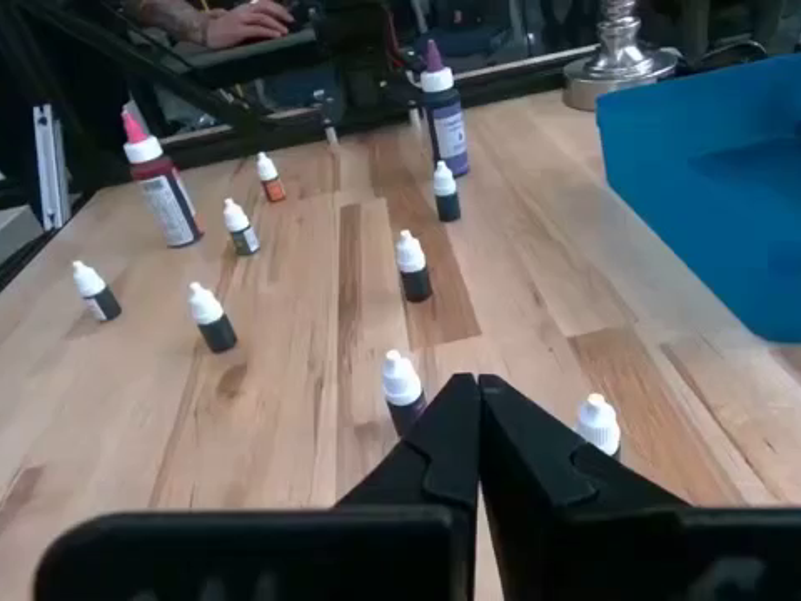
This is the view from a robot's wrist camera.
[request] Up or down relative to the camera picture to get the arm pointing at the blue bin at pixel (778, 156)?
[reply] That's a move up.
[request] I need to center on the blue bin. Shift left or right?
[reply] Confirmed: right.
[request] how much further forward from the gripper tips to the blue bin
[reply] Approximately 0.350 metres.
